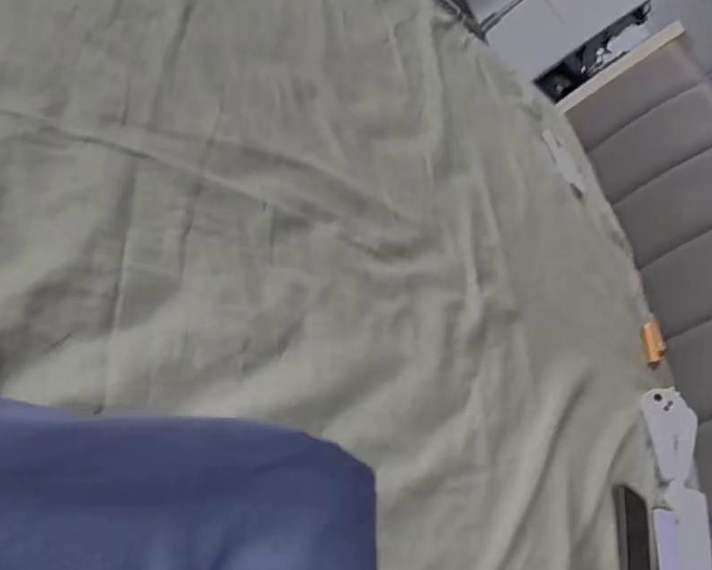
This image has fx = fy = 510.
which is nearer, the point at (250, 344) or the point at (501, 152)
The point at (250, 344) is nearer the lens.

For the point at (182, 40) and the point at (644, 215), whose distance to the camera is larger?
The point at (644, 215) is further.

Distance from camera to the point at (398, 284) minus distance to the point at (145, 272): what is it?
Roughly 13.0 cm.

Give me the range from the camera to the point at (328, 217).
The point at (328, 217) sits about 35.1 cm away.

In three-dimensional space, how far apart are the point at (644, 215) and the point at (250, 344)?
About 91.9 cm, straight-line.

